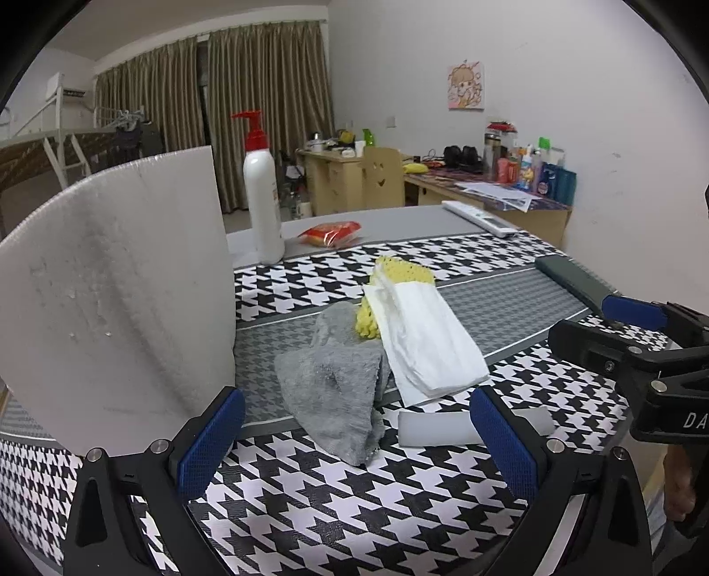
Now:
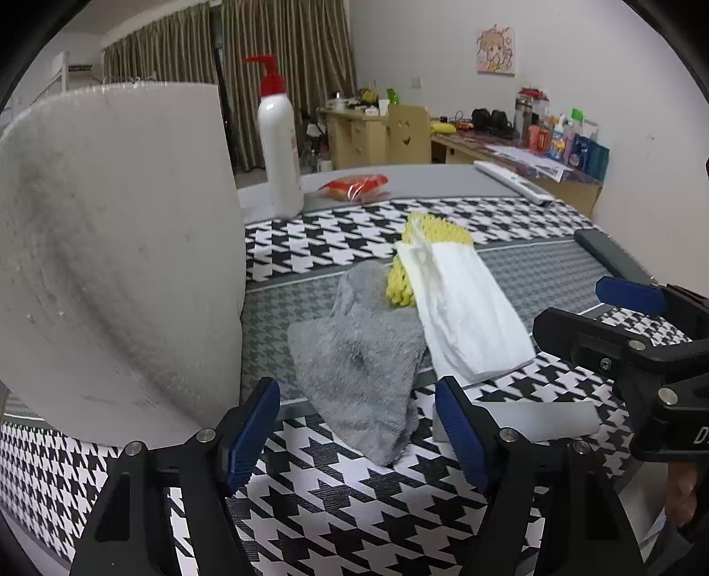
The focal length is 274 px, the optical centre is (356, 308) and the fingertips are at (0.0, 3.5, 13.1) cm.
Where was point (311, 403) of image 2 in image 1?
[296, 419]
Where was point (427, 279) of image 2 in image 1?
[389, 314]
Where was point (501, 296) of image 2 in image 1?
[458, 325]
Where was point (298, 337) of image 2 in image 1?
[283, 365]
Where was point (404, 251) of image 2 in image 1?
[370, 292]
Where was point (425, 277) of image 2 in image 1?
[387, 312]
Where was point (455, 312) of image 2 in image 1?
[414, 340]
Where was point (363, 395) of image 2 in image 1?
[337, 409]
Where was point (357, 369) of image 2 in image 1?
[331, 388]
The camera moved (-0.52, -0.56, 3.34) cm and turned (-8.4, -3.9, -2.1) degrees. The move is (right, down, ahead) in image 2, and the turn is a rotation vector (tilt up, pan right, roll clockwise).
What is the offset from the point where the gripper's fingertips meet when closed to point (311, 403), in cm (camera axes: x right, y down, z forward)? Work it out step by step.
Match in image 1: (296, 419)
Lens distortion: too large to triangulate
Estimated depth ≈ 13.1 cm
Right of the camera ≈ -2.3 cm
Down from the camera ≈ 4.8 cm
From the fingertips = (right, down, depth) − fingertips = (-2.3, 4.8, 13.1) − (0.0, 3.5, 13.1) = (-2.3, 1.3, 0.0) cm
Would the fingertips close on that exact spot? maybe
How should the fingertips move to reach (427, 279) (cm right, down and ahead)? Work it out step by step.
Match in image 1: (389, 314)
Lens distortion: too large to triangulate
Estimated depth ≈ 16.6 cm
Right of the camera = (x − centre x) × depth / focal length = (427 − 356) × 16.6 / 274 = 4.3 cm
Down from the camera = (y − centre y) × depth / focal length = (279 − 308) × 16.6 / 274 = -1.8 cm
From the fingertips = (right, down, depth) − fingertips = (4.3, -1.8, 16.6) − (0.0, 3.5, 13.1) = (4.3, -5.3, 3.5) cm
Would the fingertips close on that exact spot? no
